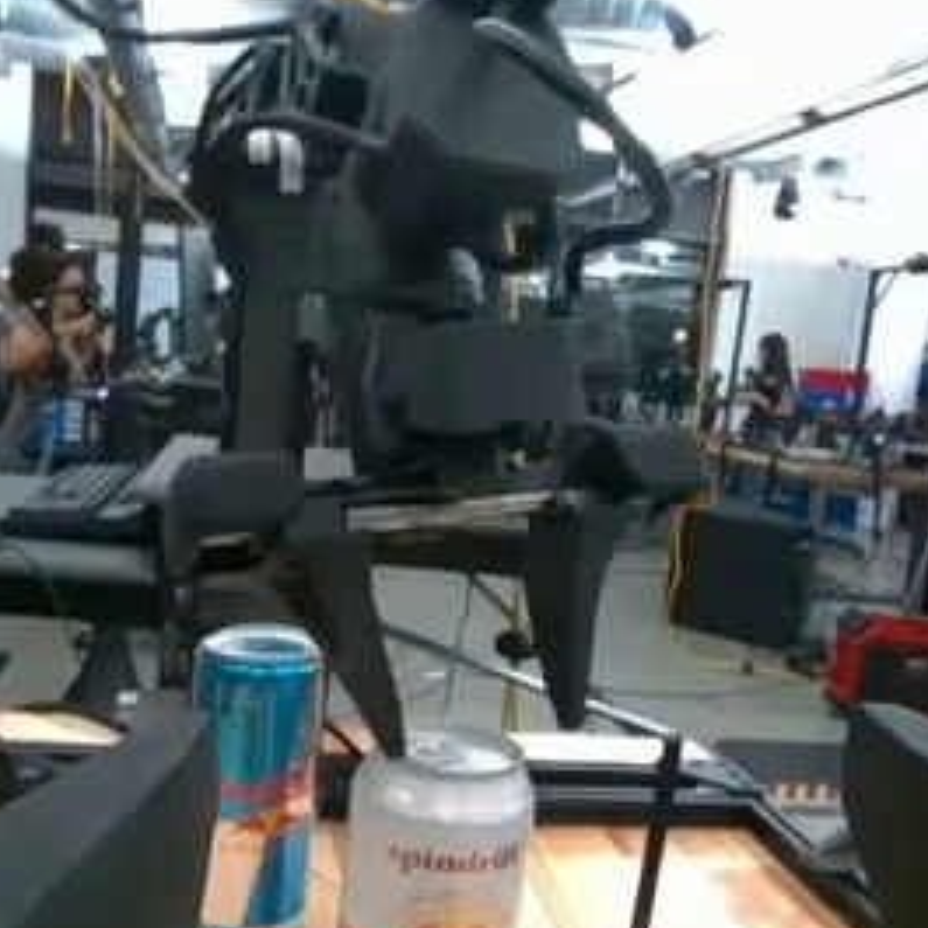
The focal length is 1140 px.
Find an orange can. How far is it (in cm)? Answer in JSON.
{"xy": [439, 803], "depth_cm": 39.0}
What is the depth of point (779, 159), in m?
5.399
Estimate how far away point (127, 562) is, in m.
1.178
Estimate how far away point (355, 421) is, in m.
0.389
